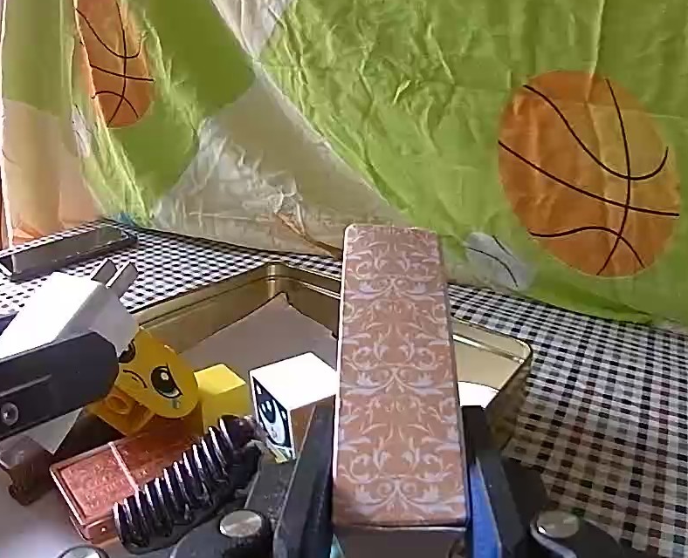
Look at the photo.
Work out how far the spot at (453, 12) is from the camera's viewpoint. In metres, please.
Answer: ~0.379 m.
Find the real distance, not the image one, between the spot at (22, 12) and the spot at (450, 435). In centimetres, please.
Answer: ~75.0 cm.
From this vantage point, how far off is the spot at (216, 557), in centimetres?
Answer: ~7.0 cm.
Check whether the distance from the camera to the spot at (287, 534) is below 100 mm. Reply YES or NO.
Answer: YES.
